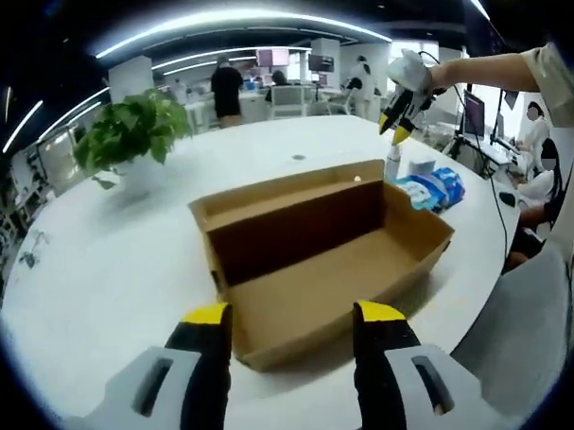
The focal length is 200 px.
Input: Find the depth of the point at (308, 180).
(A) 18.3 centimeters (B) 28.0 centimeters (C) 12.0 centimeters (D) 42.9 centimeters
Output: (D)
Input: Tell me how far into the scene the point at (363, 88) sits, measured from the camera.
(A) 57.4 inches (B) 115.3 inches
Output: (B)
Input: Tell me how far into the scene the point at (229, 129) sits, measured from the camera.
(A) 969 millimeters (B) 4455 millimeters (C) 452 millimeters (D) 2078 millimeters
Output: (A)
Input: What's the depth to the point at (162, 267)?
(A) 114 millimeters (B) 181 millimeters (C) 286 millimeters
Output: (C)
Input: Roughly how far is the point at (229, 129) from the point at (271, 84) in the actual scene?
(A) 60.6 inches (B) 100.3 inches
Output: (B)
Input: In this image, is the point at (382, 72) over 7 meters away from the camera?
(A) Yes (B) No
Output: (B)
